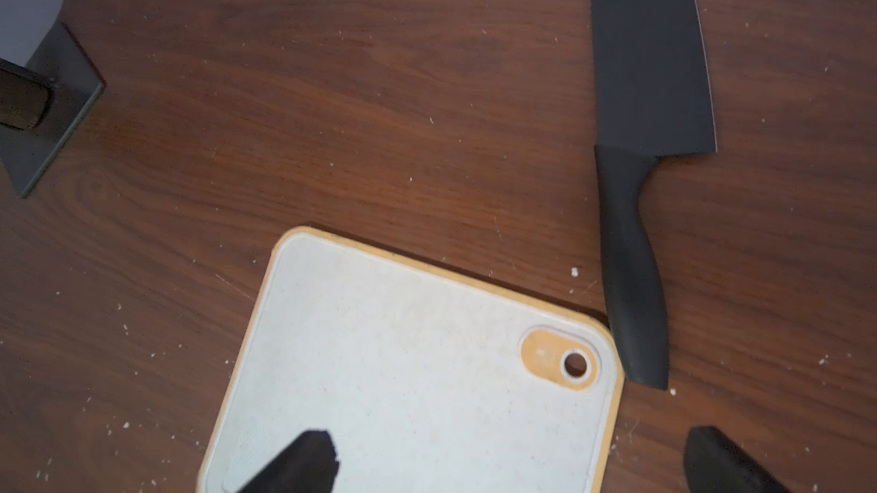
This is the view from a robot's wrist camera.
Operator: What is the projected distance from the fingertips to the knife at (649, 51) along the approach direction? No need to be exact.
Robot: 19 cm
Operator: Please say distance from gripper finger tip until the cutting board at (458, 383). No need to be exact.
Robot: 13 cm
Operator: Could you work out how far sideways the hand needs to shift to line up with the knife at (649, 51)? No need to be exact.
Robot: 10 cm to the right
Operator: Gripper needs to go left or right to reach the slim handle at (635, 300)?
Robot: Right
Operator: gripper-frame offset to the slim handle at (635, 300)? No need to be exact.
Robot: 7 cm to the right, then 3 cm down, then 9 cm forward
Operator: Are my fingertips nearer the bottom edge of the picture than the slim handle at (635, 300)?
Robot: Yes
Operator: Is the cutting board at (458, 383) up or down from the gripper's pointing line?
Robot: Down
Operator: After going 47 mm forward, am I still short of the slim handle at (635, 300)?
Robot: Yes
